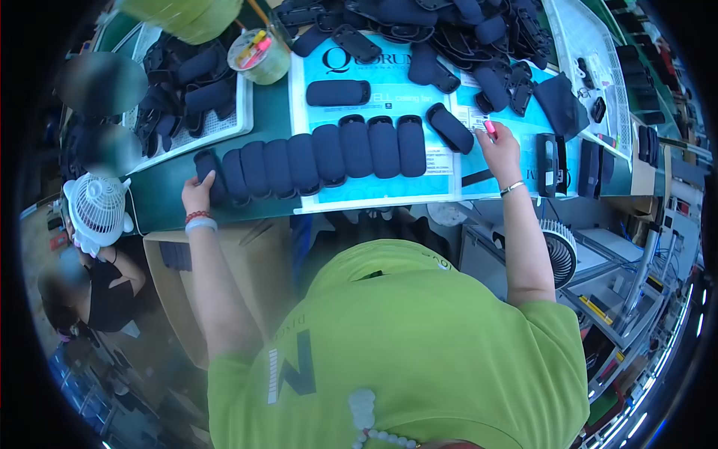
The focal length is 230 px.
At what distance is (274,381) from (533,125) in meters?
0.68

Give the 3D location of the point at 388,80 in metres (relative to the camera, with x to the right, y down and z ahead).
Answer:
(0.035, -0.289, 0.390)

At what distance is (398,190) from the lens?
46.3cm

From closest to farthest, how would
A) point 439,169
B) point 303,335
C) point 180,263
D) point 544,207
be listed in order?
point 303,335
point 439,169
point 180,263
point 544,207

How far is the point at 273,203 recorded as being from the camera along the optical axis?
0.45m

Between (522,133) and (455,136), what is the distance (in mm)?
214

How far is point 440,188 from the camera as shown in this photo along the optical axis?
467 mm

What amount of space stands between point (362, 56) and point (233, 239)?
0.47 meters

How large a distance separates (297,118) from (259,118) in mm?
82

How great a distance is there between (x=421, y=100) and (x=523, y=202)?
0.906ft

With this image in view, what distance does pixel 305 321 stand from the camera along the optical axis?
20.4 centimetres

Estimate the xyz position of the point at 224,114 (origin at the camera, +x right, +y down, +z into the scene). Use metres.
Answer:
(-0.287, -0.219, 0.342)

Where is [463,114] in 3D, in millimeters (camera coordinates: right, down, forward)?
(196, -235, 417)

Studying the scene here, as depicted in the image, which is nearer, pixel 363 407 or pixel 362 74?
pixel 363 407

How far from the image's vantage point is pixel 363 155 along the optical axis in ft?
1.38

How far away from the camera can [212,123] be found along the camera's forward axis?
1.226ft

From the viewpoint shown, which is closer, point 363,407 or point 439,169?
point 363,407

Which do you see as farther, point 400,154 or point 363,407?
point 400,154

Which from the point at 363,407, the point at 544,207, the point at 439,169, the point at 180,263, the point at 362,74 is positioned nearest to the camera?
the point at 363,407

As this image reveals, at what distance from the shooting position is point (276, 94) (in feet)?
1.25

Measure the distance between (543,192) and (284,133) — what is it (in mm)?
605

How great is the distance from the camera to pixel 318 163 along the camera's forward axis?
42.0cm

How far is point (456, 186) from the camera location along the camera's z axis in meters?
0.47
